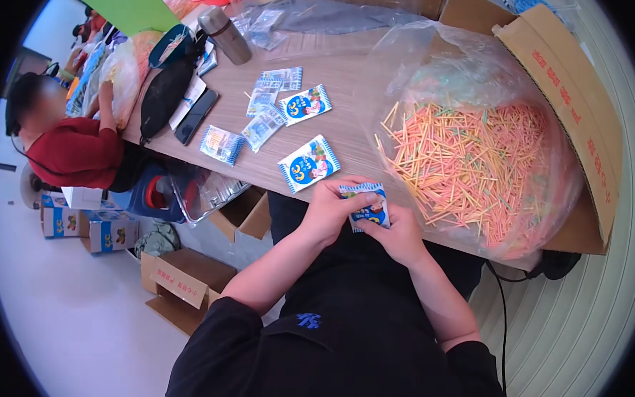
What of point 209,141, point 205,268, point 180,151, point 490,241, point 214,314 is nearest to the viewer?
point 214,314

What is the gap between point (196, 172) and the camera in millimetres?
907

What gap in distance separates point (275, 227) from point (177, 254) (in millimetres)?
874

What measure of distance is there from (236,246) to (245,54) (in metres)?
0.95

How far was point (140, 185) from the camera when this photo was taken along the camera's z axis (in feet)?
2.39

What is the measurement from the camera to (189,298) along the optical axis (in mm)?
798

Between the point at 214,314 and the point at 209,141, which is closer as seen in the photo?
the point at 214,314

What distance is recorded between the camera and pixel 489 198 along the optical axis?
0.35 m

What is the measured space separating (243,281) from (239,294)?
2.5cm

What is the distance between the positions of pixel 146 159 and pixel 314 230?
78.8 cm

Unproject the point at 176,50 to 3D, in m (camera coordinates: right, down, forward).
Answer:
(-0.439, -0.455, 0.458)

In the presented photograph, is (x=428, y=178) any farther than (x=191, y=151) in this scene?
No

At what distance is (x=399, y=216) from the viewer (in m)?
0.32

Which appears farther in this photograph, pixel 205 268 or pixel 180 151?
pixel 205 268

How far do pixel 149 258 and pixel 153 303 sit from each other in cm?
25.3

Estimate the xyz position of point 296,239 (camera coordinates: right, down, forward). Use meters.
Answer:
(-0.032, 0.062, 0.328)

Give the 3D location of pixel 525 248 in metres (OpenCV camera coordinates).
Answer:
(0.483, 0.117, 0.327)

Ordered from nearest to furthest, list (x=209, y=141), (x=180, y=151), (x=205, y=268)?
(x=209, y=141) → (x=180, y=151) → (x=205, y=268)

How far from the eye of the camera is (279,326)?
0.26 metres

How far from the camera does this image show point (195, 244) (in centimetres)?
117.8

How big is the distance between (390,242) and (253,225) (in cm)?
63.6

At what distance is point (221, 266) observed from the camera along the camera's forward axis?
1.02 metres

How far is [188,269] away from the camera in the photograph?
2.979ft
